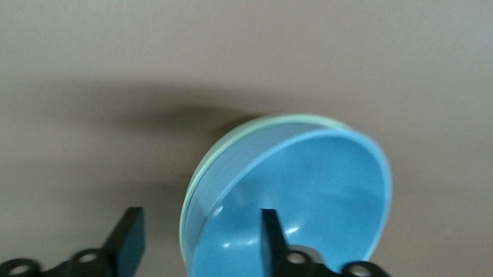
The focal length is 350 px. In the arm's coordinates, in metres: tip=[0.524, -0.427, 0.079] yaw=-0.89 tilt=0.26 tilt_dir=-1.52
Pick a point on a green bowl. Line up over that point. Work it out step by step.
Green bowl: pixel (214, 151)
Going straight down, the gripper lands at: (197, 209)
Gap right in the picture ≈ 0.017 m
Gap up in the picture ≈ 0.015 m
Picture right, in the arm's axes = (cos(yaw), sin(yaw)) = (cos(-0.89), sin(-0.89)) = (0.629, -0.777)
Picture up, in the arm's axes = (-sin(yaw), cos(yaw)) = (0.777, 0.629)
Move = gap right * picture right + gap up * picture up = 0.017 * (0.629, -0.777) + 0.015 * (0.777, 0.629) = (0.022, -0.004) m
Goal = tip + move = (0.524, -0.427) + (0.022, -0.004) = (0.546, -0.431) m
Distance to move = sqrt(0.022^2 + (-0.004)^2) = 0.022 m
Lined up before moving (within 0.02 m)? 0.022 >= 0.02, so no
